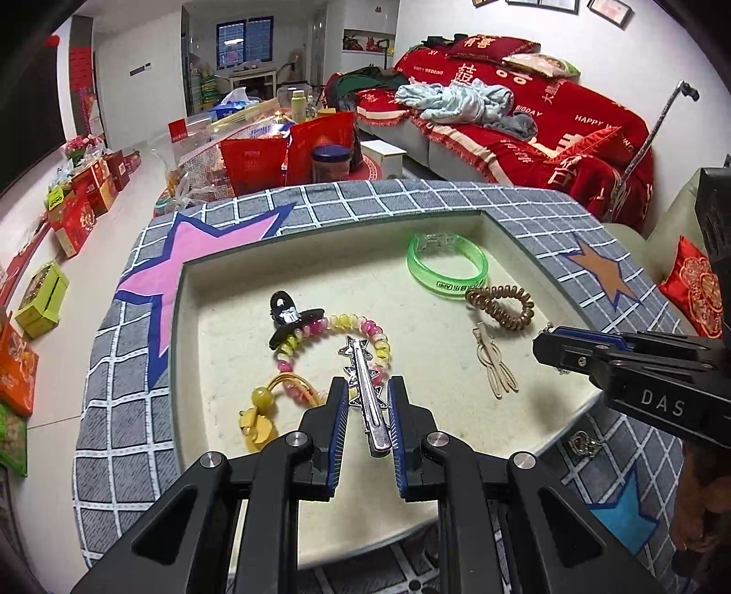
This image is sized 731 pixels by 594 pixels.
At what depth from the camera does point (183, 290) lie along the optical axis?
0.568ft

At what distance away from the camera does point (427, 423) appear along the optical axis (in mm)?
86

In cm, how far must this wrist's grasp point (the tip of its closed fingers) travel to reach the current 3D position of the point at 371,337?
5.9

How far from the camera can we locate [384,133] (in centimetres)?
167.0

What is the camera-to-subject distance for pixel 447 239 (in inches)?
10.18

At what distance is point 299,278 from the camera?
222 mm

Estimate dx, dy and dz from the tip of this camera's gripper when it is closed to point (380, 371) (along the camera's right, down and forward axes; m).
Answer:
(0.008, 0.001, 0.039)

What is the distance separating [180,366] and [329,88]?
288.1 centimetres

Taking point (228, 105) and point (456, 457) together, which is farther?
point (228, 105)

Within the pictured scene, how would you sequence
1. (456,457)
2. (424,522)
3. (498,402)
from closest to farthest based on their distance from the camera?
1. (456,457)
2. (424,522)
3. (498,402)

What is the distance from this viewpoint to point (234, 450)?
0.444ft

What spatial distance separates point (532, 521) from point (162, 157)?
0.871 meters

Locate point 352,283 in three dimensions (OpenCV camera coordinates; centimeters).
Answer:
(-1.3, -2.4, 22.4)

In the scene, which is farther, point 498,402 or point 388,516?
point 498,402

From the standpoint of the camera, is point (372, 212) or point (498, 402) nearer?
point (498, 402)

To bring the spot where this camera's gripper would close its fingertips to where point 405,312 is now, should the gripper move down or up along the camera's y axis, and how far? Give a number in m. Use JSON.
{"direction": "up", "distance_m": 0.035}

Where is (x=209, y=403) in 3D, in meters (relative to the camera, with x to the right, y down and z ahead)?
(-0.101, 0.057, 0.151)

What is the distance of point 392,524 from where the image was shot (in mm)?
117

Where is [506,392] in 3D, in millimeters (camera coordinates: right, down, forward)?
(94, 54, 170)

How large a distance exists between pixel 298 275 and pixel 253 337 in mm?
65

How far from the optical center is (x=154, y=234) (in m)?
0.260

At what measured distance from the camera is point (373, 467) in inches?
5.41

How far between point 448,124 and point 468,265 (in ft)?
4.412

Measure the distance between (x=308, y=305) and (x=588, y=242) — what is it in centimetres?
42.4

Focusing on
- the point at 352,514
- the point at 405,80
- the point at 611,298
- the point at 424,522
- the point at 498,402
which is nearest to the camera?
the point at 424,522

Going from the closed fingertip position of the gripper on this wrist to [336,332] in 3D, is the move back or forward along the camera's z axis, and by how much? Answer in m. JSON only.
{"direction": "forward", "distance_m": 0.060}

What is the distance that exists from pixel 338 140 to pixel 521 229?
1.777 ft
